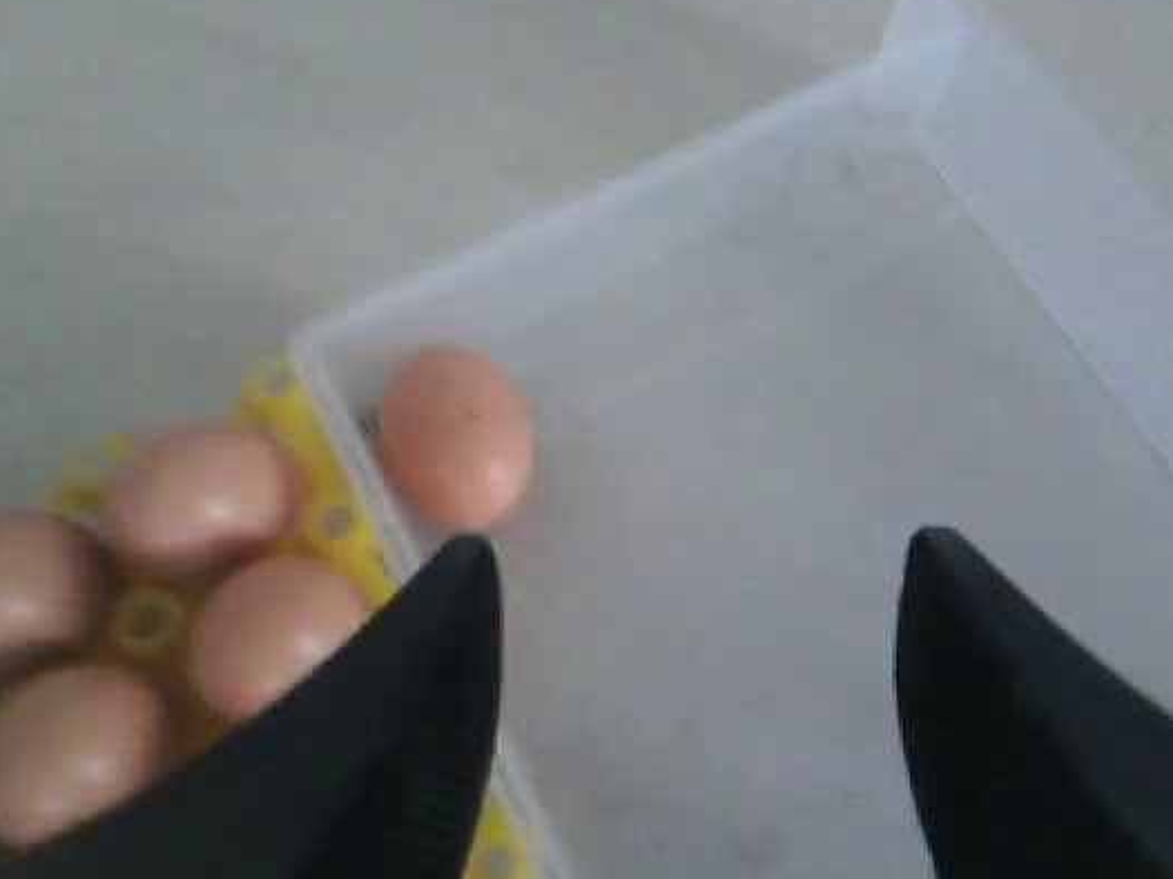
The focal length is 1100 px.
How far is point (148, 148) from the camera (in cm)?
39.6
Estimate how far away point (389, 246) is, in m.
0.383
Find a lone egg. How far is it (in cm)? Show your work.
Location: (458, 433)
Opposite edges: (375, 441), (534, 441)
Apparent size = 534 - 375 = 159 px
Physical size ≈ 4.4 cm
Depth = focal length * physical size / apparent size = 1100 * 4.4 / 159 = 30.4 cm
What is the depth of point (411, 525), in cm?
30.9
